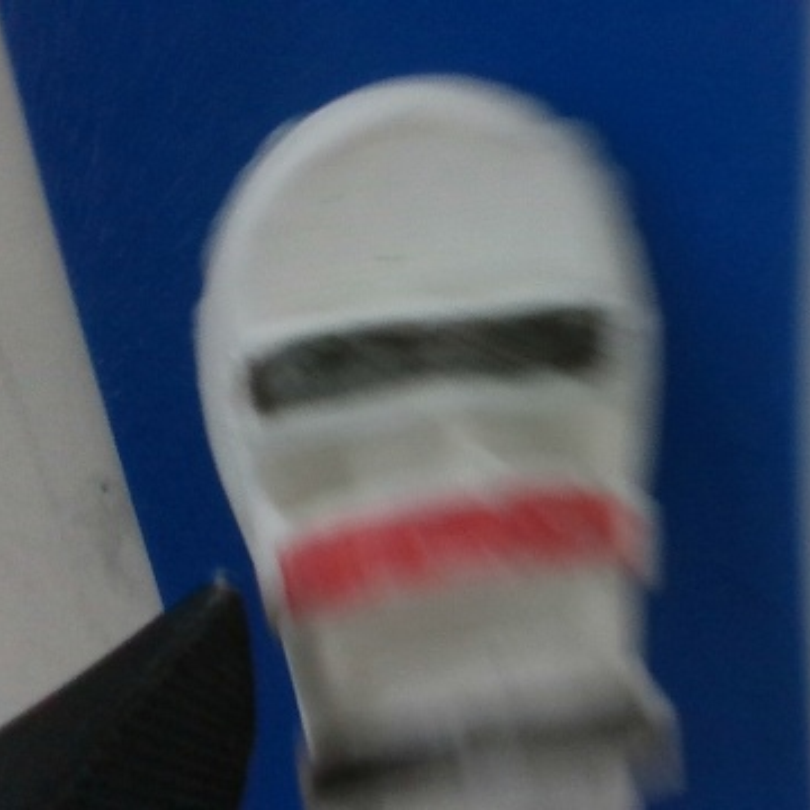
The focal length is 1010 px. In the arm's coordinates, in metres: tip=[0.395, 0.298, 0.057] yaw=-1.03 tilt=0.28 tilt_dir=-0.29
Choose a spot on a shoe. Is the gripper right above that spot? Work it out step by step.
Shoe: pixel (433, 428)
Spot straight below the gripper: (516, 632)
Gap right in the image: about -0.010 m
Gap up in the image: about 0.027 m
Image right, in the arm's axes = (cos(yaw), sin(yaw)) = (cos(-1.03), sin(-1.03)) = (0.515, -0.857)
Image up, in the arm's axes = (-sin(yaw), cos(yaw)) = (0.857, 0.515)
Move = gap right * image right + gap up * image up = -0.010 * (0.515, -0.857) + 0.027 * (0.857, 0.515) = (0.018, 0.022) m
Goal = tip + move = (0.395, 0.298) + (0.018, 0.022) = (0.413, 0.320) m
Length of the move = sqrt(0.018^2 + 0.022^2) = 0.028 m
Lined up (within 0.02 m)? 0.028 >= 0.02, so no
